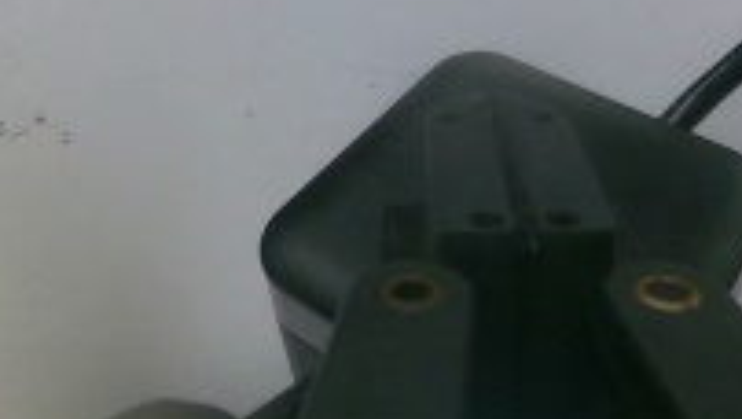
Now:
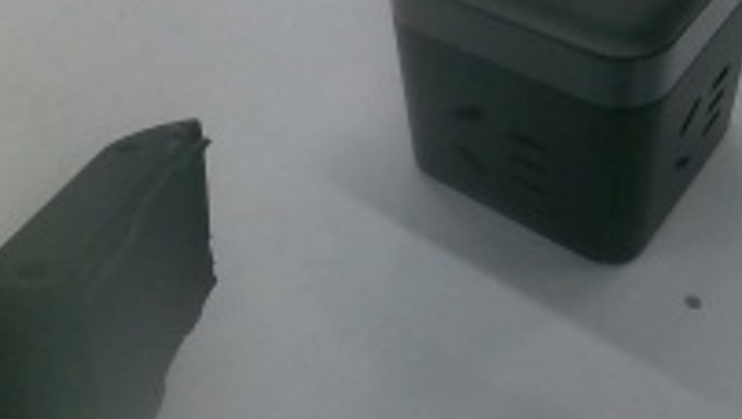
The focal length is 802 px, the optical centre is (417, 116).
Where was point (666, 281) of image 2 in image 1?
out of view
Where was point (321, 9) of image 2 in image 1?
[206, 180]
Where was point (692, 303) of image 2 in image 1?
out of view
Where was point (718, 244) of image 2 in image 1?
out of view
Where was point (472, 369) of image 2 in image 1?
out of view
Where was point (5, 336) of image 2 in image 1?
on the gripper
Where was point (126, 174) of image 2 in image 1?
on the gripper
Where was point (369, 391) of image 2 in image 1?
out of view
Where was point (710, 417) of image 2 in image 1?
out of view
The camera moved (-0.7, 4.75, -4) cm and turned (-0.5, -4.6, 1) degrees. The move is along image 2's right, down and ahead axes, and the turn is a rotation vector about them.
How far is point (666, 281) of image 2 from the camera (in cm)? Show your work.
Match in image 1: out of view, so can't triangulate
Estimated depth ≈ 16.3 cm
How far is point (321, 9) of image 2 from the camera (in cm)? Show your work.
Match in image 1: (206, 180)
Lens distortion: small
With the camera's turn undone = (206, 180) rotated by (0.5, 4.6, -1) degrees = (275, 175)
Shift in y = 175 − 9 = 166 px
Pixels from centre = 175 − 116 = 59 px
Depth = (focal length × move down − pixels from centre × move ahead) ÷ shift = (802 × 4.75 − 59 × (-4)) ÷ 166 = (3809.5 − (-236)) ÷ 166 = 4045.5 ÷ 166 = 24.4 cm
